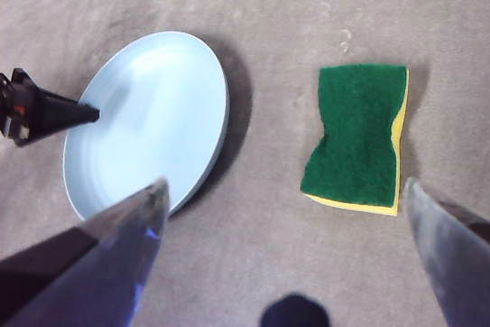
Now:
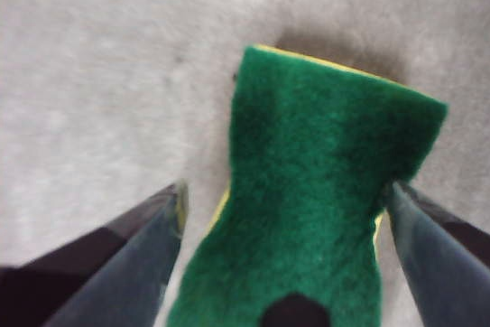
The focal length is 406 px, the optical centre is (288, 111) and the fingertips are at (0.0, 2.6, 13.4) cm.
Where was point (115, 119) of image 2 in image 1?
[274, 124]
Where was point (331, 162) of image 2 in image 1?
[360, 103]
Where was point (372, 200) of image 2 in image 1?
[383, 117]
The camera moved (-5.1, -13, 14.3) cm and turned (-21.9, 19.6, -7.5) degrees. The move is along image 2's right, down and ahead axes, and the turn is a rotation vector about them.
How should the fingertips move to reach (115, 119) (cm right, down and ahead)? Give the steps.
Match in image 1: (274, 124)
Lens distortion: small
Without the rotation = (274, 124) rotated by (21.9, -19.6, 7.5) degrees = (129, -57)
Parallax in y = -57 - 119 = -176 px
Pixels from centre = -57 - 111 = -168 px
Depth = (focal length · move down - pixels from centre · move ahead) / parallax = (406 · (-13) - (-168) · 14.3) / (-176) = (-5278 - (-2402.4)) / (-176) = -2875.6 / (-176) = 16.3 cm
Right of the camera = (x - centre x) · depth / focal length = (115 - 288) · 16.3 / 406 = -6.9 cm
Down from the camera = (y - centre y) · depth / focal length = (119 - 111) · 16.3 / 406 = 0.3 cm
Offset = (right, down, depth) - fingertips = (-6.9, 0.3, 16.3) - (0.0, 2.6, 13.4) = (-6.9, -2.3, 2.9) cm
Would the fingertips close on that exact spot? no
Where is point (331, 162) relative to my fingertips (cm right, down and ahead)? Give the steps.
Match in image 1: (360, 103)
Lens distortion: small
Without the rotation = (360, 103) rotated by (21.9, -19.6, 7.5) degrees = (230, -61)
Parallax in y = -61 - 162 = -223 px
Pixels from centre = -61 - 111 = -172 px
Depth = (focal length · move down - pixels from centre · move ahead) / parallax = (406 · (-13) - (-172) · 14.3) / (-223) = (-5278 - (-2459.6)) / (-223) = -2818.4 / (-223) = 12.6 cm
Right of the camera = (x - centre x) · depth / focal length = (331 - 288) · 12.6 / 406 = 1.3 cm
Down from the camera = (y - centre y) · depth / focal length = (162 - 111) · 12.6 / 406 = 1.6 cm
Offset = (right, down, depth) - fingertips = (1.3, 1.6, 12.6) - (0.0, 2.6, 13.4) = (1.3, -1.0, -0.8) cm
Would the fingertips close on that exact spot? maybe
